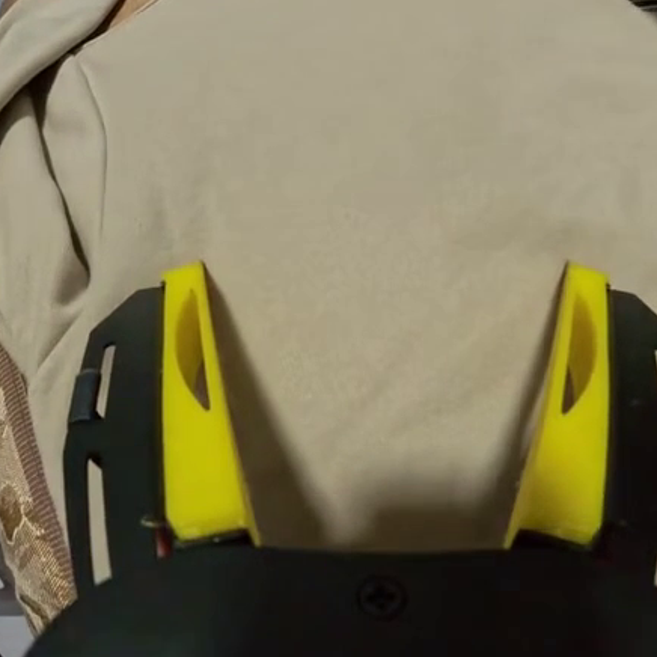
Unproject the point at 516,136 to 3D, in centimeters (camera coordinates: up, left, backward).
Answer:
(9.7, -9.5, -18.7)

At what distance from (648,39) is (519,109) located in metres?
0.146

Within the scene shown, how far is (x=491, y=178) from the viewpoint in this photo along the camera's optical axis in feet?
0.596

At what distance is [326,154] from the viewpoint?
19.9 cm

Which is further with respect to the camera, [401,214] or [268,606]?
[401,214]

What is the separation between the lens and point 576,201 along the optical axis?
0.562 ft

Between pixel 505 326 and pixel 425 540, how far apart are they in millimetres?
88

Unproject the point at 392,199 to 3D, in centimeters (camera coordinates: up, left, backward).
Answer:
(5.8, -2.9, -18.5)

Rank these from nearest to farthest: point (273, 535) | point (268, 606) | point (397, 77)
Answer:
point (268, 606), point (273, 535), point (397, 77)

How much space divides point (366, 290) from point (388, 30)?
0.181 m

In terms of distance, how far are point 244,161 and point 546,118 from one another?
16.2cm

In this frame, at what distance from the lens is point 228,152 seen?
0.680ft

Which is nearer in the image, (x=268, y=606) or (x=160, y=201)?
(x=268, y=606)

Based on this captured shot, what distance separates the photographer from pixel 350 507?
0.150m

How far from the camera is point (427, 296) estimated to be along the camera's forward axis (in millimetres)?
170

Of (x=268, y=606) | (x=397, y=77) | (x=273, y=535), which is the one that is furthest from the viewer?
(x=397, y=77)

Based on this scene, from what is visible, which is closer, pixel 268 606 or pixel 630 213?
pixel 268 606

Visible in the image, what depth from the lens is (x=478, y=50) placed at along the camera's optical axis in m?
0.211

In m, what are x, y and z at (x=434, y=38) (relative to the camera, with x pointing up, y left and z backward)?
(0.180, -0.063, -0.219)

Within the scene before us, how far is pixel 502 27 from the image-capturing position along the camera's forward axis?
0.709 feet

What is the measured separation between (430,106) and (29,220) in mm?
233

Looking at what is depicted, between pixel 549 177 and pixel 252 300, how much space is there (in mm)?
151

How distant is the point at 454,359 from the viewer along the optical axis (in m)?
0.160
